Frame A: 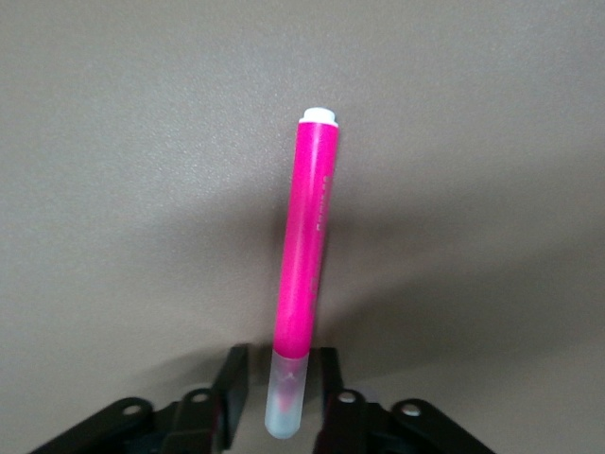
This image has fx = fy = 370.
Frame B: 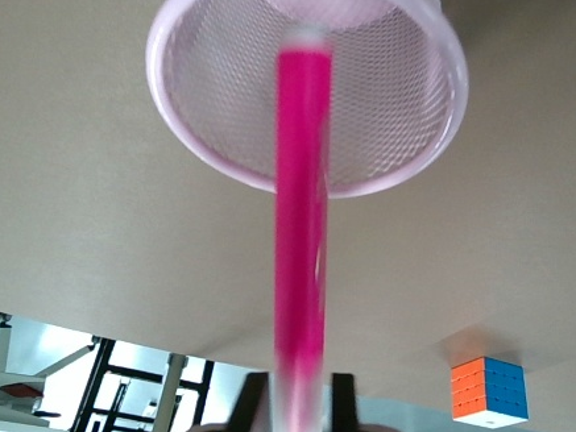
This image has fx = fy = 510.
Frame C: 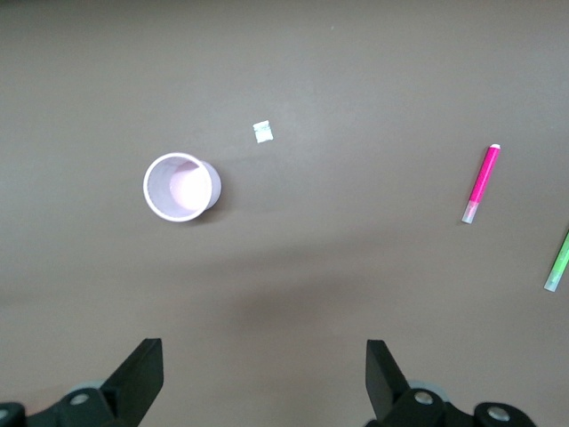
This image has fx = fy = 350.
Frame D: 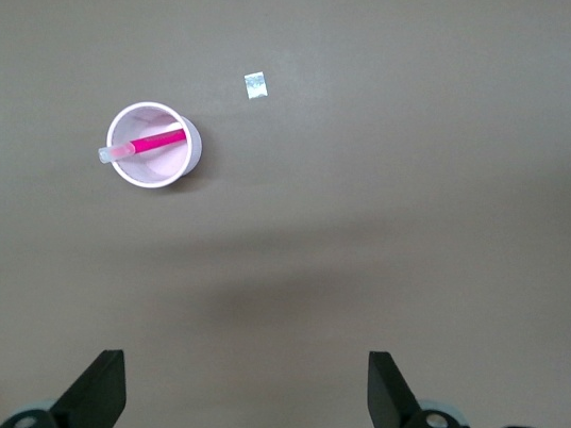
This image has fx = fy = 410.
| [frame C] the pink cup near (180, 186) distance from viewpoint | 537 millimeters |
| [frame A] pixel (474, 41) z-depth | 139 millimeters |
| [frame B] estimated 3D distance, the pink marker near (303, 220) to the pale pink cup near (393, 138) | 62 millimeters |
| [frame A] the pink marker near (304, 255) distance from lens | 134 millimeters |
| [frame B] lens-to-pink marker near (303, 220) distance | 128 millimeters |
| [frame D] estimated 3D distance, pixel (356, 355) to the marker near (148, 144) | 394 millimeters |
